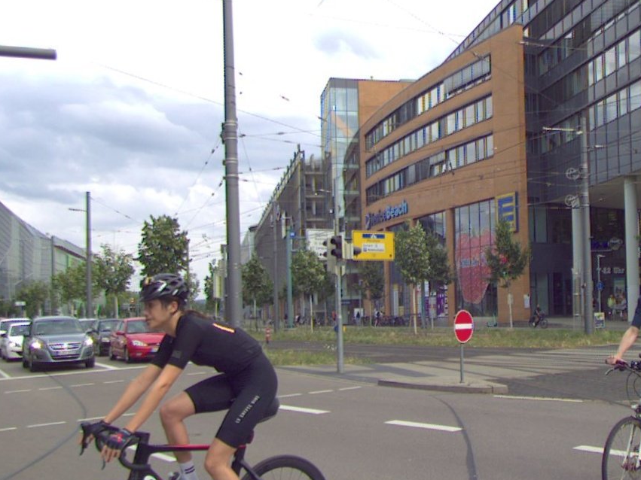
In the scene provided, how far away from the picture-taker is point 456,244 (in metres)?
66.6

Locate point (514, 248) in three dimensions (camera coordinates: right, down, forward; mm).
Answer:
(12896, 541, 48649)

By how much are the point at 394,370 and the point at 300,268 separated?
3155 centimetres

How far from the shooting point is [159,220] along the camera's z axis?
111ft

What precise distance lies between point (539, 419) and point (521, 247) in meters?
49.8

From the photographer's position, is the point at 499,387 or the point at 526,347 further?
the point at 526,347

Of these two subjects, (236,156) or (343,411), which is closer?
(343,411)

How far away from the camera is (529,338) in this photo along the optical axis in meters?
30.9

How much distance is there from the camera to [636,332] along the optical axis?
5.74 meters

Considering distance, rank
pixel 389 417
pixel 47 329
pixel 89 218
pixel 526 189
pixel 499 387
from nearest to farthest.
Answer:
pixel 389 417
pixel 499 387
pixel 47 329
pixel 89 218
pixel 526 189

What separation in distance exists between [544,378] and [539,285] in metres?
45.9

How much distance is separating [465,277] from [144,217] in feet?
123

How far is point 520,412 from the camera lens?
401 inches

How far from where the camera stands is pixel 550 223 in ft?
200

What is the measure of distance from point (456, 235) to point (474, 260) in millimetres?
4000

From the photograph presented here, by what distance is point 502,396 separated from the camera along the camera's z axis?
1218 centimetres

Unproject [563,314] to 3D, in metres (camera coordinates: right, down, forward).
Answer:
(19.27, 5.63, 57.46)

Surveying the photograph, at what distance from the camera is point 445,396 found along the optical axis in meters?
12.2

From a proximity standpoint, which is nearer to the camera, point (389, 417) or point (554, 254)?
point (389, 417)

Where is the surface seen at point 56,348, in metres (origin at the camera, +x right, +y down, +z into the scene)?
(-7.59, 3.06, 22.24)

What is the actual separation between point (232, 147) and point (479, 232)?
138ft

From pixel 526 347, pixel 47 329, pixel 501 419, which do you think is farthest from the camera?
pixel 526 347

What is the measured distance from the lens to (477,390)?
1310 centimetres
